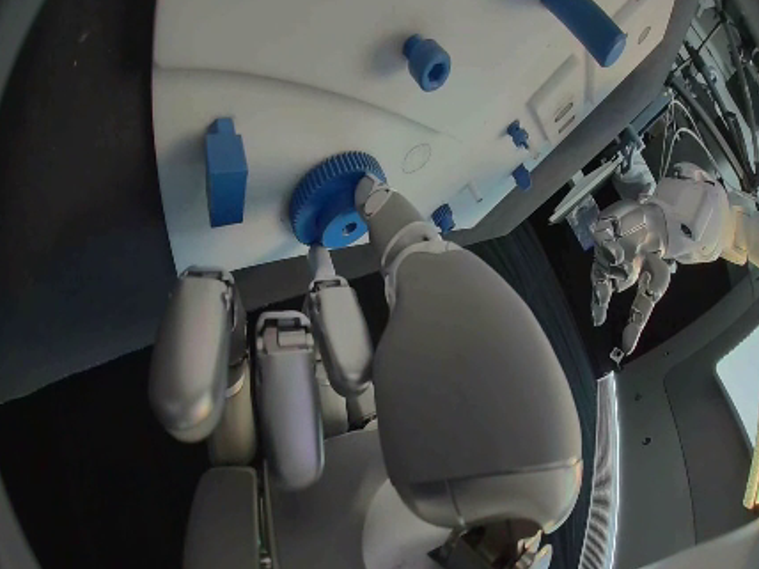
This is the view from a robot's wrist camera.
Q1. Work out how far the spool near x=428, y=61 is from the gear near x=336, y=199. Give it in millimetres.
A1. about 72 mm

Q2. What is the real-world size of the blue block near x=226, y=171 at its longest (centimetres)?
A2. about 3 cm

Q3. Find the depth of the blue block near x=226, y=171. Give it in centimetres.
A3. about 6 cm

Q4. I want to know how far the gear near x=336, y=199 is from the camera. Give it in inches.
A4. about 5 in

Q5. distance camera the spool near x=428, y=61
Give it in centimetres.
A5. about 6 cm

